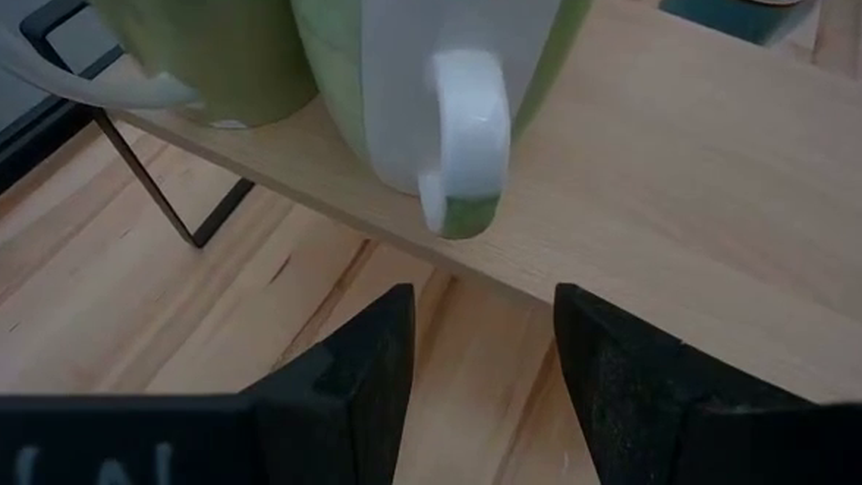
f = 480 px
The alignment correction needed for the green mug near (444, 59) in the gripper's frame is 0.011 meters left and 0.054 meters up.
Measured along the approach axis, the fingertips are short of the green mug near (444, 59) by 0.021 meters.
